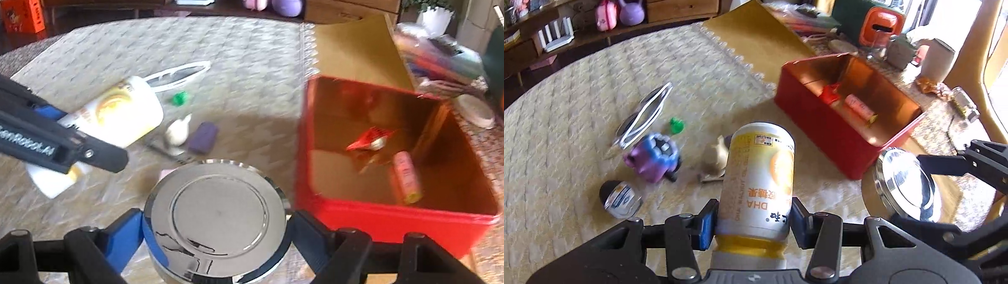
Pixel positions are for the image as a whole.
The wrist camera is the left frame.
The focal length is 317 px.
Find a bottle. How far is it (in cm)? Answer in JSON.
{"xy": [116, 114], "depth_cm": 21.0}
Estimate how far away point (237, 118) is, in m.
0.38
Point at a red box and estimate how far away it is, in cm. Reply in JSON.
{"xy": [395, 211], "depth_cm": 19.6}
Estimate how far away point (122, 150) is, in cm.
21.3
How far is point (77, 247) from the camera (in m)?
0.08
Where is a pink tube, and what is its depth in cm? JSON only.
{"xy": [406, 177], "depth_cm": 27.5}
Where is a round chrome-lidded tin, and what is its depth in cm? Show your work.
Pixel: (219, 224)
Edges: (144, 239), (287, 219)
Size in pixels = sqrt((287 - 144)^2 + (239 - 219)^2) = 144 px
Actual size ≈ 6.0 cm
Distance = focal length * actual size / size in pixels = 317 * 6.0 / 144 = 13.2 cm
